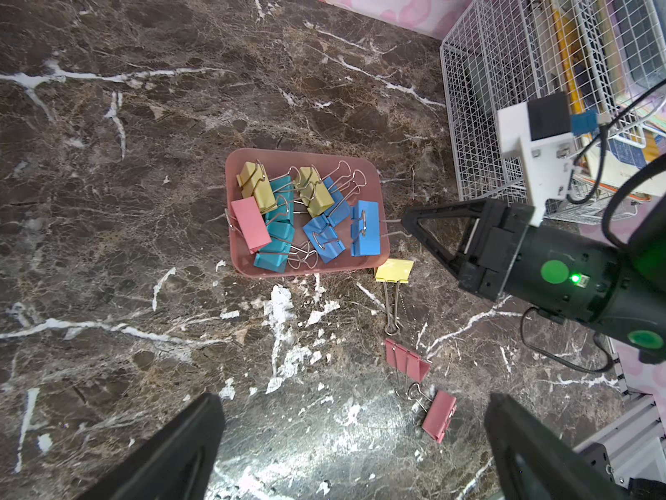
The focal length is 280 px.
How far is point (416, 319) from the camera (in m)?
0.389
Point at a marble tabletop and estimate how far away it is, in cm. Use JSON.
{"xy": [93, 216], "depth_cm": 26.7}
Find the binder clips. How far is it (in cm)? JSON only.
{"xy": [262, 192], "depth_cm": 30.6}
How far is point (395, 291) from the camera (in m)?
0.385
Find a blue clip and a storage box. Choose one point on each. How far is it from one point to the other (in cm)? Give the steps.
Blue clip: pixel (366, 227), depth ≈ 32.8 cm
Storage box: pixel (305, 156), depth ≈ 32.4 cm
Offset across the image ≈ 10.5 cm
Depth offset = 32.8 − 32.4 = 0.4 cm
Straight-line distance = √(offset across the image² + depth offset²) = √(10.5² + 0.4²) = 10.5 cm
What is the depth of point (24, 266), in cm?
24.1
